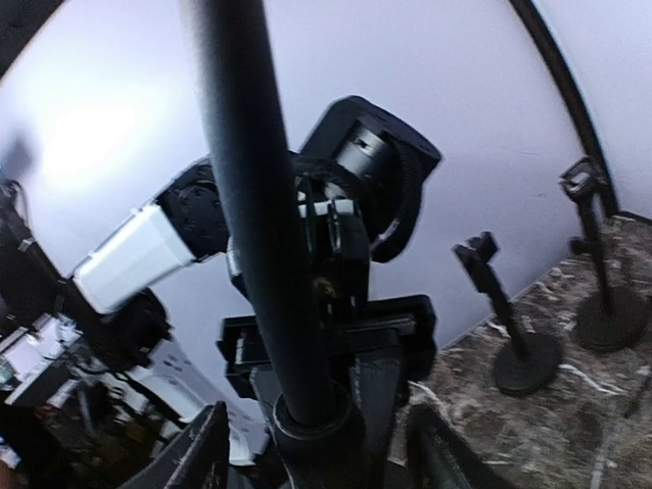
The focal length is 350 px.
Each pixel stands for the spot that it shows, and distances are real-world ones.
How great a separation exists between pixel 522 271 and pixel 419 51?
44.2cm

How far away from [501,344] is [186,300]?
54.7 centimetres

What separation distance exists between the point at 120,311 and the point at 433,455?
36.3cm

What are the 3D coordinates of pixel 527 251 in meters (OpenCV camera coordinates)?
(0.386, 0.013, 0.595)

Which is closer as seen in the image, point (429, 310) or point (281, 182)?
point (281, 182)

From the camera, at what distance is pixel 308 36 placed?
48.3 cm

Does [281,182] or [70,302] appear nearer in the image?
[281,182]

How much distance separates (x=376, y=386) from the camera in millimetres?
126

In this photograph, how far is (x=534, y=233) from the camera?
23.05 inches

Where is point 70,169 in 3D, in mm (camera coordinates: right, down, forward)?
(-467, -137, 512)

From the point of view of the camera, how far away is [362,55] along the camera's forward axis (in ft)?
1.625

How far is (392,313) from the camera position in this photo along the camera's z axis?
0.507 feet

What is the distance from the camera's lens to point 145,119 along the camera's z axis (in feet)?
1.649

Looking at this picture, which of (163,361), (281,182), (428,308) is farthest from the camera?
(163,361)

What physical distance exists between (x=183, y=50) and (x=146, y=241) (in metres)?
0.398

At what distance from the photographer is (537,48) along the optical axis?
49.0cm

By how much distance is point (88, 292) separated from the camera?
11.72 inches

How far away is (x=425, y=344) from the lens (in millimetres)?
159

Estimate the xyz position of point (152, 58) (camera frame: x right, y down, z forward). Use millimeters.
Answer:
(-284, -309, 474)

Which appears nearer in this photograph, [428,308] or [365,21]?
[428,308]

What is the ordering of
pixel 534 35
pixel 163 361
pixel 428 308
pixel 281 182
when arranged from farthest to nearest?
pixel 534 35
pixel 163 361
pixel 428 308
pixel 281 182

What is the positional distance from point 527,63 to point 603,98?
0.495 feet

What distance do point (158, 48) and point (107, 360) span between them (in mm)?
479
